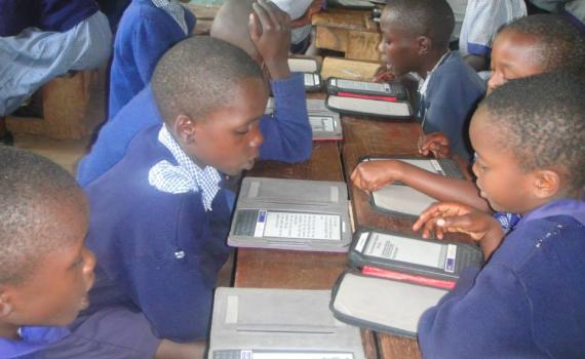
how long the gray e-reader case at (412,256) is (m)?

0.20 meters

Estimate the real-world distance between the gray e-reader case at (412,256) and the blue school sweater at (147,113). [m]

0.54 meters

